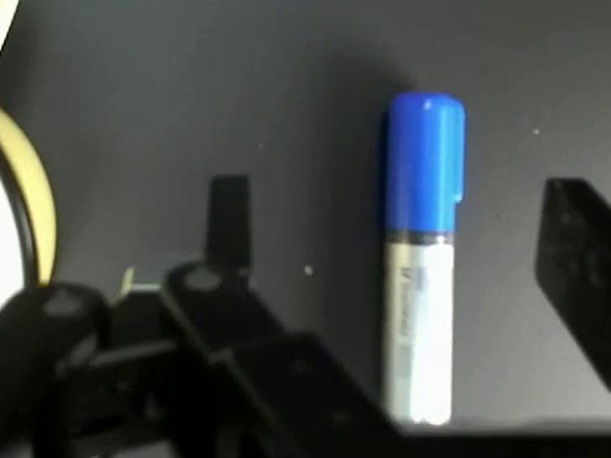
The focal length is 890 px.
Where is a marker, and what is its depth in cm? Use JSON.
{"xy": [423, 169], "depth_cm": 23.7}
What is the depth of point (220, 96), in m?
0.242
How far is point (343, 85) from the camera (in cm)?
24.5
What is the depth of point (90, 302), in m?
0.117
